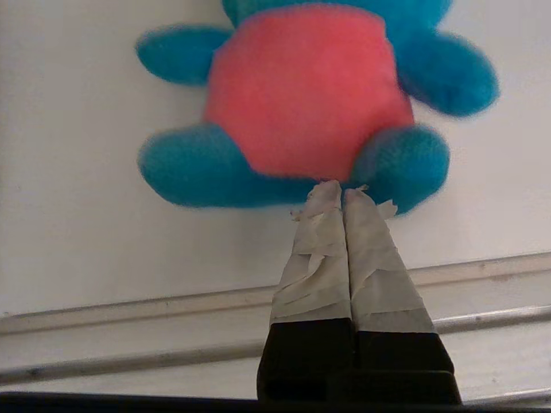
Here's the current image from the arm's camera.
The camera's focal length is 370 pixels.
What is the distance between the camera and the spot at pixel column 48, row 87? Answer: 22.3 cm
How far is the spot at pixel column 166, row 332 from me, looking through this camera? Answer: 20.2 cm
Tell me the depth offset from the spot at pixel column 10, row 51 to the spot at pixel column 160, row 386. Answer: -2.9 cm
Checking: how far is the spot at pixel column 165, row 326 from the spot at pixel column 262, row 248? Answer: 6.7 cm
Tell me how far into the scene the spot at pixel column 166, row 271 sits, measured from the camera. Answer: 20.5 cm
